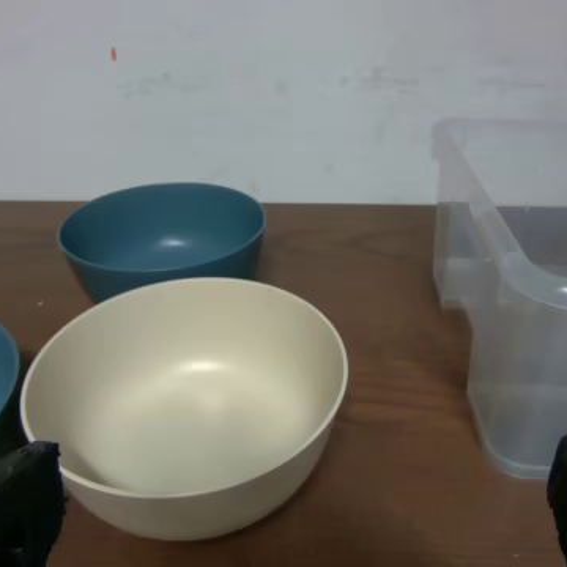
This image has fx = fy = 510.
Question for the scene: gripper goes 84 cm ahead in its facing direction — is the blue cup at <172, 230> still beyond it?
Answer: no
The blue cup at <172, 230> — left of the gripper or not?
Answer: yes
